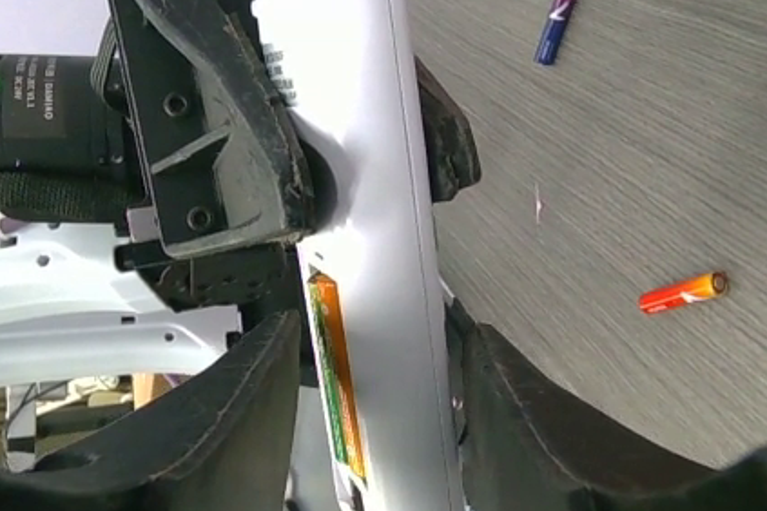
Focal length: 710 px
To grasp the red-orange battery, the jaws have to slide right.
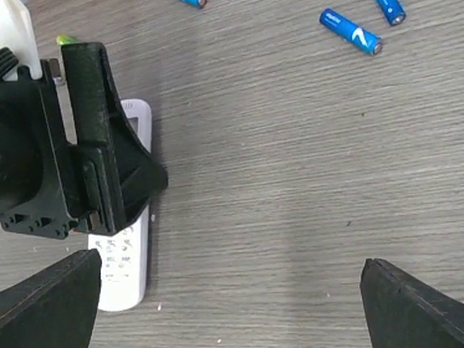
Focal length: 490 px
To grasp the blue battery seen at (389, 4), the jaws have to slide right.
